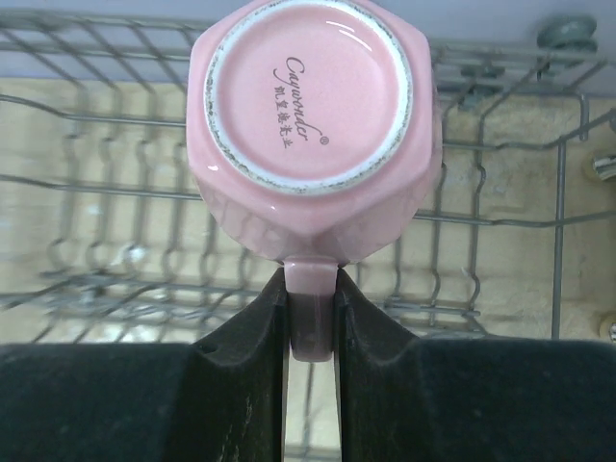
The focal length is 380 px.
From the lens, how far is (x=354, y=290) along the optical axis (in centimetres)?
11.7

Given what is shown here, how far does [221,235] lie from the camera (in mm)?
294

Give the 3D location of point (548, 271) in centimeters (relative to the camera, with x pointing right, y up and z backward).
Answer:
(18.0, -2.7, -28.7)

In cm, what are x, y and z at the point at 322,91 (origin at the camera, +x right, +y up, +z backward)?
(0.2, 3.4, -9.0)

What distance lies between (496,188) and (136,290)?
11.42 inches

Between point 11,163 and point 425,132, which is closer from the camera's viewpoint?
point 425,132

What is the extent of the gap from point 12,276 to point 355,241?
1.053 feet

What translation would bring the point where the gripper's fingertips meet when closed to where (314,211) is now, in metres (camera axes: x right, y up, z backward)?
(0.001, 0.022, 0.061)

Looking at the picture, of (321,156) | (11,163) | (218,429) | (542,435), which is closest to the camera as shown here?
(542,435)

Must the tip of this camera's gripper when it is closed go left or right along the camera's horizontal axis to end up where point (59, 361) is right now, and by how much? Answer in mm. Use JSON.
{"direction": "left", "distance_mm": 22}

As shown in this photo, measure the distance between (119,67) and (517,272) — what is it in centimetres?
33.7

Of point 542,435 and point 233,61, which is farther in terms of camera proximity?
point 233,61

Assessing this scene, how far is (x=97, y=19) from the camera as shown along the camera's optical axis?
21.8 centimetres

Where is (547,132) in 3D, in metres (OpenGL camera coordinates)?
(0.182, 0.081, -0.292)

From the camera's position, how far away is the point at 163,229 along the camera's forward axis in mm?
296

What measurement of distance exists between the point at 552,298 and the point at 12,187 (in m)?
0.438

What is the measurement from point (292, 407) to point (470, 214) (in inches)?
7.89

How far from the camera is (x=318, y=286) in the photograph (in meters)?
0.112

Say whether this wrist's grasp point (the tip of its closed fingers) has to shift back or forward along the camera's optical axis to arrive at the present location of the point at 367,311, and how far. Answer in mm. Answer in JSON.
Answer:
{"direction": "back", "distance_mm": 51}

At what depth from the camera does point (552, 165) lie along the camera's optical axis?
11.48 inches

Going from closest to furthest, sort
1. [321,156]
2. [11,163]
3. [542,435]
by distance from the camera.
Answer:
[542,435] → [321,156] → [11,163]

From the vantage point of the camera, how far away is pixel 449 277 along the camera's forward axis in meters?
0.287

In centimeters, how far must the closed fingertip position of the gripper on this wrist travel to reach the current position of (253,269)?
14.9

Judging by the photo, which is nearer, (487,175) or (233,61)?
(233,61)

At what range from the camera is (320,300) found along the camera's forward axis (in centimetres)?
11.4

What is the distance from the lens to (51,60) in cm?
27.2
